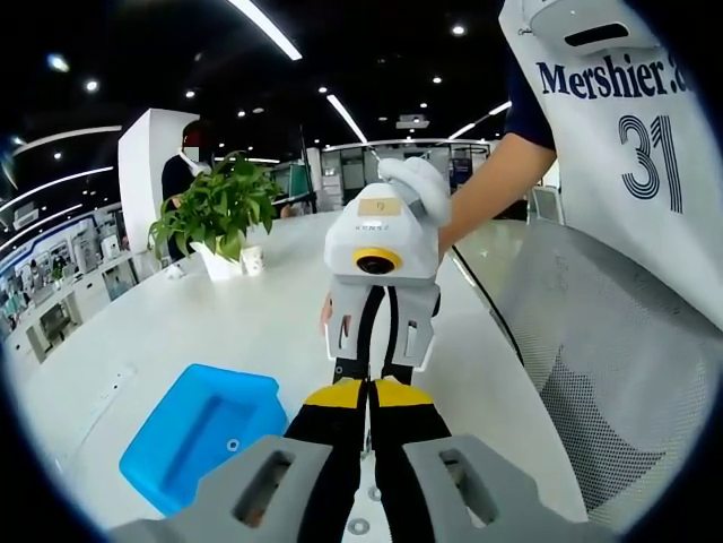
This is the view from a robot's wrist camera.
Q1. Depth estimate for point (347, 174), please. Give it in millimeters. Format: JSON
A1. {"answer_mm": 4836}

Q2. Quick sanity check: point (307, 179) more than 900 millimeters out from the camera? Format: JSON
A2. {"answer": true}

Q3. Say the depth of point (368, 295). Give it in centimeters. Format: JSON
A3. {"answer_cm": 19.4}

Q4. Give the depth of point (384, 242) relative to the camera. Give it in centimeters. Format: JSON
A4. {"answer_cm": 14.0}

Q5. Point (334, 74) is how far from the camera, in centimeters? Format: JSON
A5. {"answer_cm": 261.0}

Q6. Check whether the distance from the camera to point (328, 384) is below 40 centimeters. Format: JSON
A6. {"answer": true}

